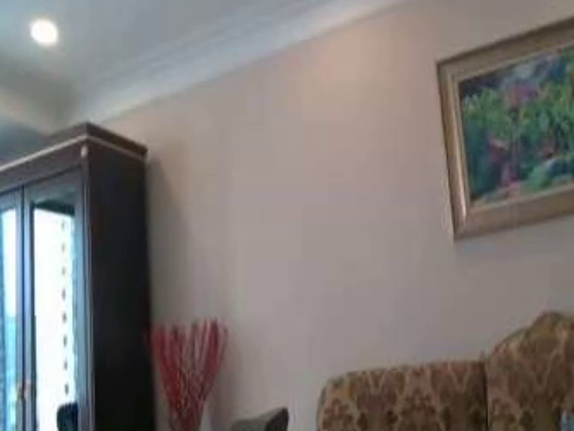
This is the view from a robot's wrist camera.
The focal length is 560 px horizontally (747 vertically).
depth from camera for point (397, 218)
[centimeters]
268.2 cm
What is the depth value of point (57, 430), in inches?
121.9 in
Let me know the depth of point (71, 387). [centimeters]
310.3 cm
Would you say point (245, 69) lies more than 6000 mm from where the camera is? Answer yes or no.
no
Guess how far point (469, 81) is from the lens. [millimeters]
2555 mm
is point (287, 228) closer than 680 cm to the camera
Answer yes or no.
yes
